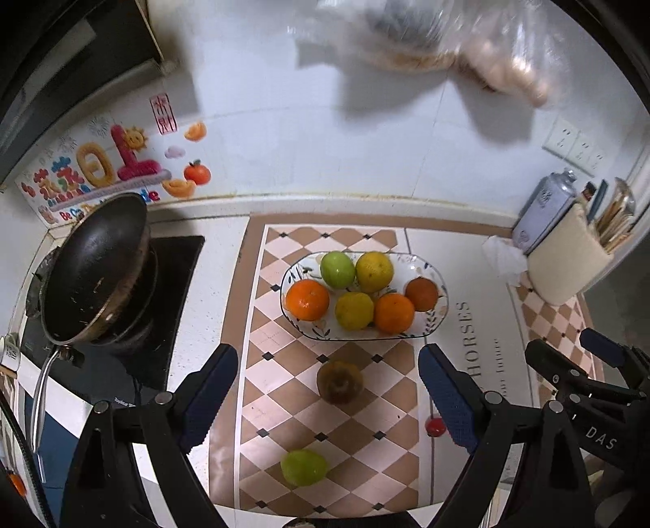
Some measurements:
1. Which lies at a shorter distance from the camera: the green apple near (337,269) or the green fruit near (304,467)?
The green fruit.
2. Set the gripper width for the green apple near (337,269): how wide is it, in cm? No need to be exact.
5 centimetres.
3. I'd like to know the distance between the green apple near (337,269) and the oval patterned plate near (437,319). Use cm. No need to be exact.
18 centimetres.
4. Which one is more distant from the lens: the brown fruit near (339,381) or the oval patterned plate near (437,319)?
The oval patterned plate.
